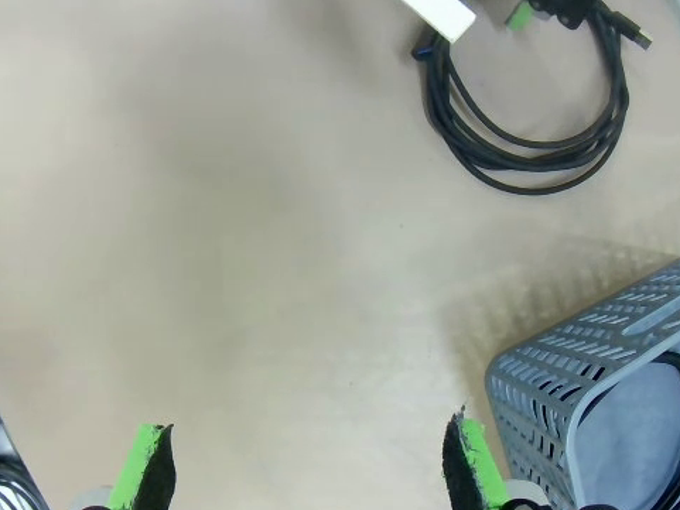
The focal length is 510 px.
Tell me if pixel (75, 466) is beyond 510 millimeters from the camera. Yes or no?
No
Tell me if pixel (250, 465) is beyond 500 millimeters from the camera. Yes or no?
No
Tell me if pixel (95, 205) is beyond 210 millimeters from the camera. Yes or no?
Yes
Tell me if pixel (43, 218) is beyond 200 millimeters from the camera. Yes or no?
Yes
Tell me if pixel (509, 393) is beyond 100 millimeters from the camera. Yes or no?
Yes
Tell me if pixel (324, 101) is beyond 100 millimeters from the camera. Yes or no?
Yes
